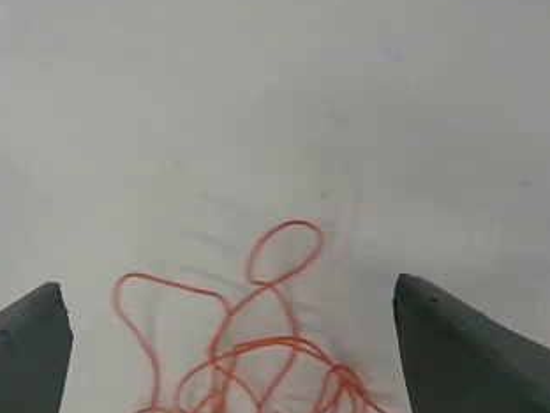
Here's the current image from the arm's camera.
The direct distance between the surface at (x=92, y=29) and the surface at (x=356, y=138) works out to 0.160 metres.
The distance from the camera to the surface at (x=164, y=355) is 0.339 metres.
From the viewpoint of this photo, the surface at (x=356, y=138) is 0.316 metres away.
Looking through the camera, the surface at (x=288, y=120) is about 0.327 metres away.
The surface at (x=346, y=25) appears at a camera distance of 0.322 metres.
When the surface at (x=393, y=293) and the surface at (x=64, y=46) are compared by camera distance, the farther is the surface at (x=64, y=46).
